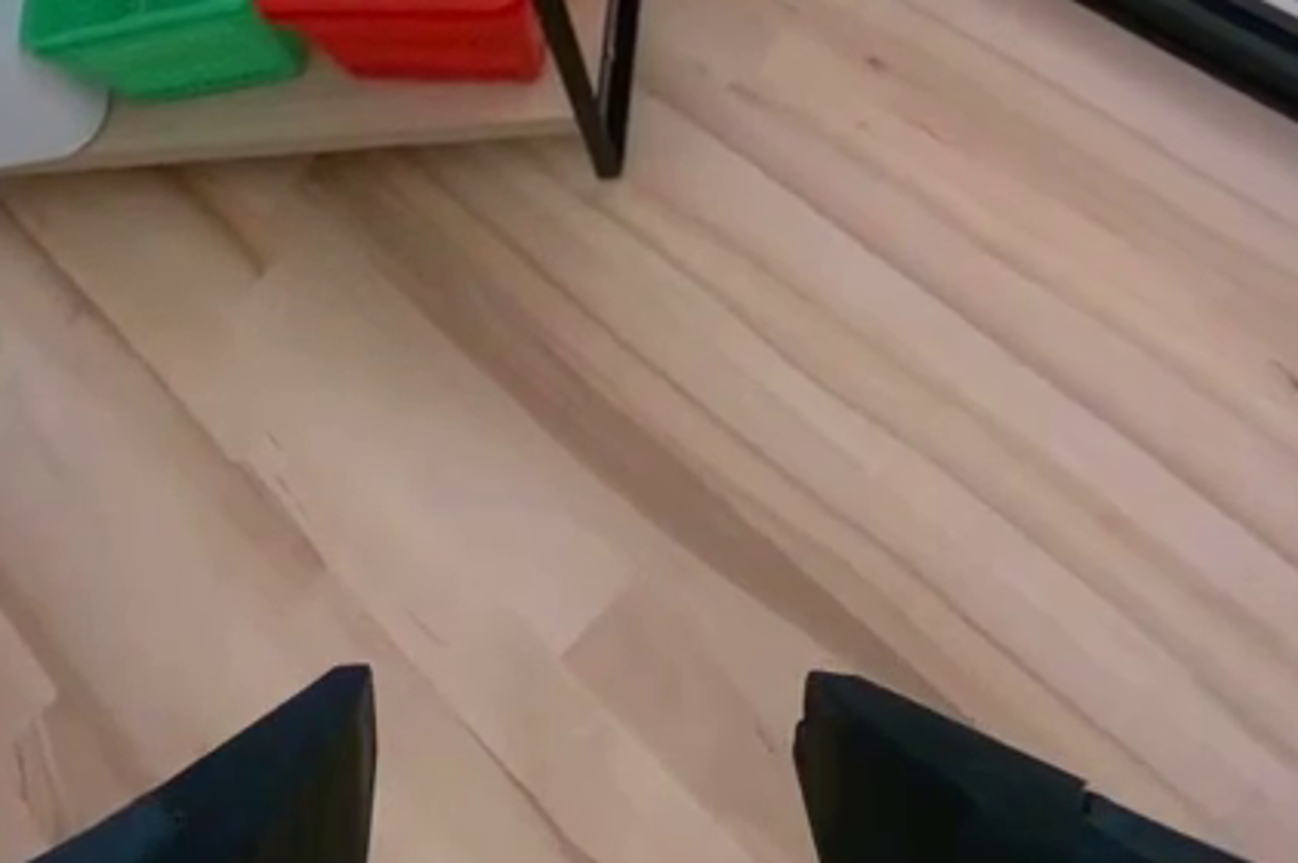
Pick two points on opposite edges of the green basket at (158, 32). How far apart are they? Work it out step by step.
Physical size ≈ 11.7 cm
Edge pixels: (23, 33), (288, 33)
Size in the image = 288 - 23 = 265 px
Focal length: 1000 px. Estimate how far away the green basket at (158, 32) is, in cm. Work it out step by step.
Distance = focal length · physical size / size in the image = 1000 · 11.7 / 265 = 44.2 cm
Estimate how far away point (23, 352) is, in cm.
52.8
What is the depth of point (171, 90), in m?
0.459
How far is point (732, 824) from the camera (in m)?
0.373
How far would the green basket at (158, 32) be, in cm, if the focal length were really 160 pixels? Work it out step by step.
Distance = focal length · physical size / size in the image = 160 · 11.7 / 265 = 7.1 cm
